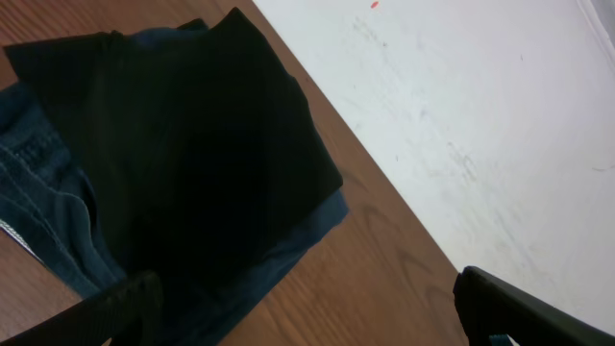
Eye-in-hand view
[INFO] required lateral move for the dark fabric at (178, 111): left
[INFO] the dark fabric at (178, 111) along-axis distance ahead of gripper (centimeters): 17
